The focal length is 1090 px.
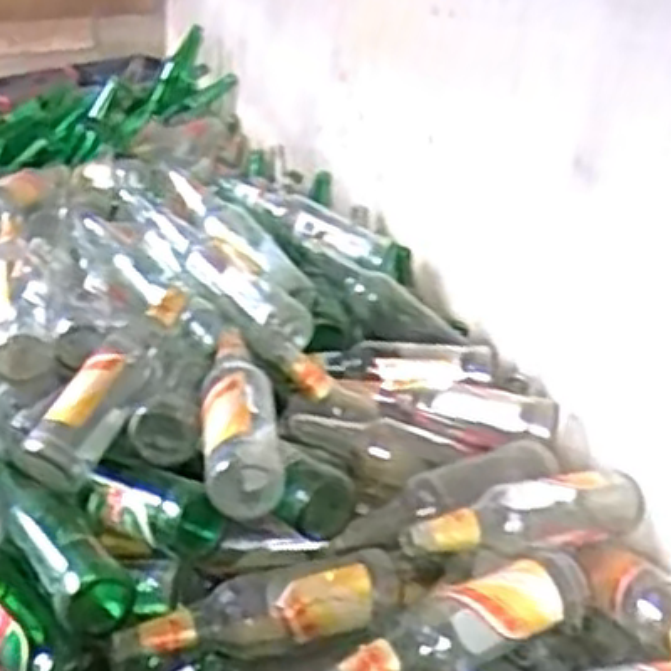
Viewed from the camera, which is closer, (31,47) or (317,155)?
(317,155)

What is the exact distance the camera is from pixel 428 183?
4.704 ft

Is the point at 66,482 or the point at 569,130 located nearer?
the point at 66,482

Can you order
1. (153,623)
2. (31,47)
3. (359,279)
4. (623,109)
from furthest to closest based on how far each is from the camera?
(31,47)
(359,279)
(623,109)
(153,623)

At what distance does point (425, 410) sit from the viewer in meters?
1.202

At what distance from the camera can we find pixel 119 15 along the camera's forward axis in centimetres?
259.7

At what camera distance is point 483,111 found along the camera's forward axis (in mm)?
1249

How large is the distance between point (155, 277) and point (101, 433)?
239 millimetres

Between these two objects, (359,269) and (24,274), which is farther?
(359,269)

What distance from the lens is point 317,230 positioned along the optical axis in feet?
4.614

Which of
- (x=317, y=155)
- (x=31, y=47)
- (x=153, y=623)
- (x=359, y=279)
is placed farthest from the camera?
(x=31, y=47)

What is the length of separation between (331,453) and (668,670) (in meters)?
0.362

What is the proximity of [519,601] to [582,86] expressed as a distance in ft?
1.611

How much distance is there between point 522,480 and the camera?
1.051 meters

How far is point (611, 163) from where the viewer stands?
3.568ft

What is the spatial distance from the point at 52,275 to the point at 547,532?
0.589 m

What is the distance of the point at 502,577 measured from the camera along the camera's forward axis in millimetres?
982

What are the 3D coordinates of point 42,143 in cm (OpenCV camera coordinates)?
(-49.6, -32.5, 180.6)

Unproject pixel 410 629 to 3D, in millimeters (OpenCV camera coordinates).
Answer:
(64, 258, 979)

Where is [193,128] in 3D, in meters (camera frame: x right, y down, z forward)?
(-0.274, -0.400, 2.076)

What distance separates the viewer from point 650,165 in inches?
42.03

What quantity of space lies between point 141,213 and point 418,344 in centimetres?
37.7

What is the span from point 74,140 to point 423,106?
731mm
